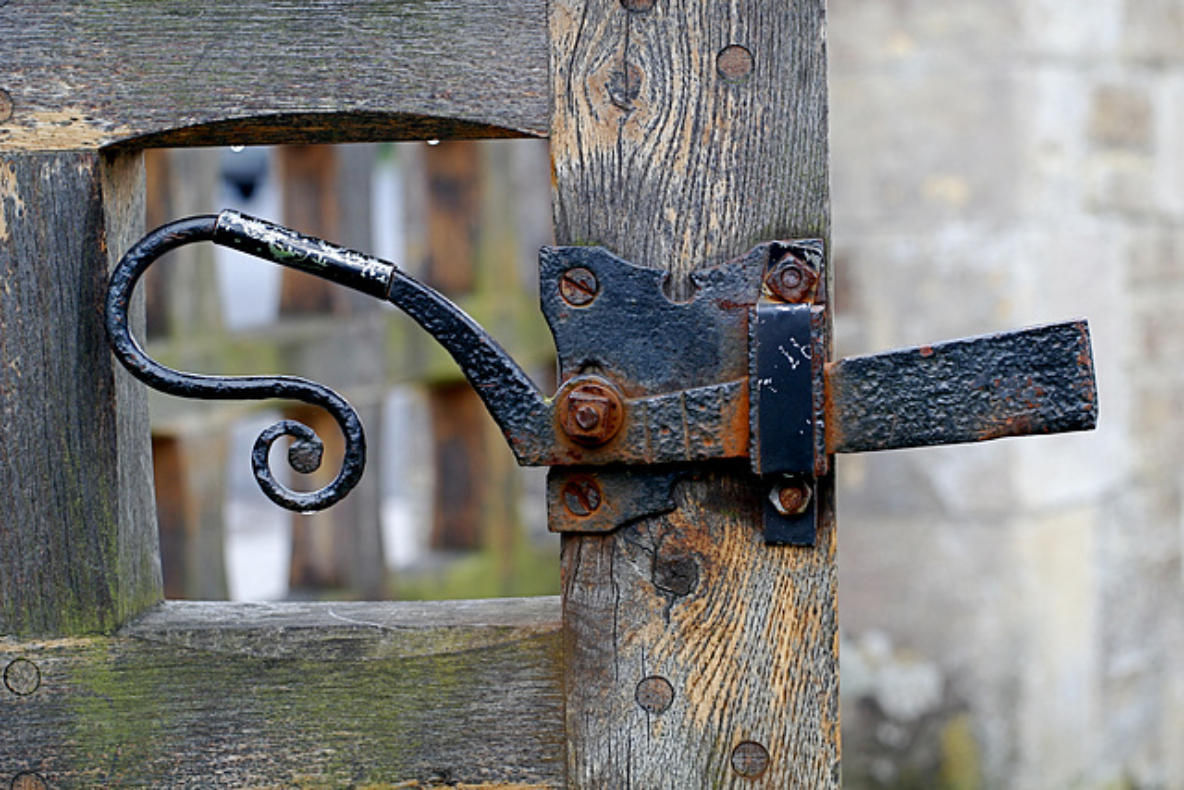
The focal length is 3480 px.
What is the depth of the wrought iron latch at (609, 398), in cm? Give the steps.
Endpoints: (111, 348), (1094, 404)
Actual size ≈ 34.5 cm
Size in the image = √((1094 - 111)² + (404 - 348)²) = 985 px
Depth = focal length · actual size / size in the image = 3480 · 34.5 / 985 = 121.9 cm
